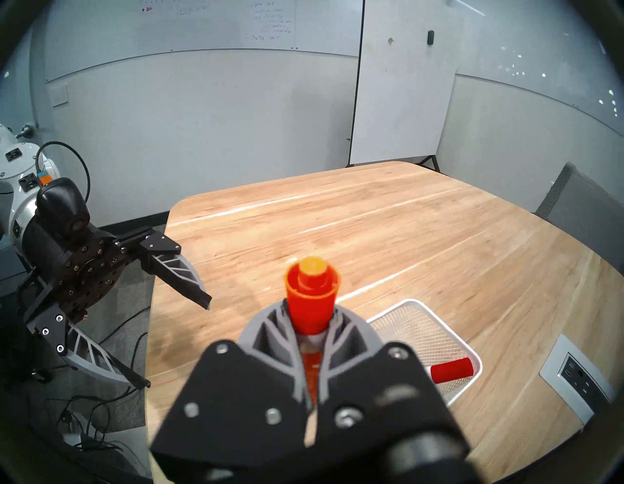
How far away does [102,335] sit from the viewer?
3.321ft

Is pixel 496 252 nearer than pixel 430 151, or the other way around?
pixel 496 252

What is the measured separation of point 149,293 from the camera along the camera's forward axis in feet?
4.15

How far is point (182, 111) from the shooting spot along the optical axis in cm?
150.8

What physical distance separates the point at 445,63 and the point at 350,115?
43.13 inches

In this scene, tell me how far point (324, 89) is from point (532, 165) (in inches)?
79.45

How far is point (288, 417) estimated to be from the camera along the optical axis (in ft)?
0.17

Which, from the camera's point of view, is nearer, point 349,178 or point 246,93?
point 349,178

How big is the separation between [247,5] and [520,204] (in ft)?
9.37

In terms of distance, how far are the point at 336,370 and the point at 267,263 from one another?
382 millimetres

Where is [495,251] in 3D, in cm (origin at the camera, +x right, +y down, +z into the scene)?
(42.5, 3.6, 49.1)

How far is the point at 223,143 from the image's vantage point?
5.789 ft

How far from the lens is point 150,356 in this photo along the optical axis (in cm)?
28.0

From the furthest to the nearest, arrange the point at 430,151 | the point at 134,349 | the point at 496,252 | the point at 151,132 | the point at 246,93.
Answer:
1. the point at 430,151
2. the point at 246,93
3. the point at 151,132
4. the point at 134,349
5. the point at 496,252

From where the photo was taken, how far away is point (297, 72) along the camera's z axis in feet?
5.62

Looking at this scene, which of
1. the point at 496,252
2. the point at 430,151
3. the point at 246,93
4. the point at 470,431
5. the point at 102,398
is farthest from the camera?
the point at 430,151

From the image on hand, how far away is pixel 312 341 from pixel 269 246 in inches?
15.44

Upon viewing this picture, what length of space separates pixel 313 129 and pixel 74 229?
2112 millimetres

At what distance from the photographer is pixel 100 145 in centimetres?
135.1

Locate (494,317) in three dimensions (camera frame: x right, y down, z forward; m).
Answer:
(0.304, 0.134, 0.346)

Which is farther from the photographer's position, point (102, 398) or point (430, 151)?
point (430, 151)

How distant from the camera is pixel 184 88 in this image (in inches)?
56.28

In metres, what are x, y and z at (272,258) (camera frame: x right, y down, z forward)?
(-0.070, 0.044, 0.450)
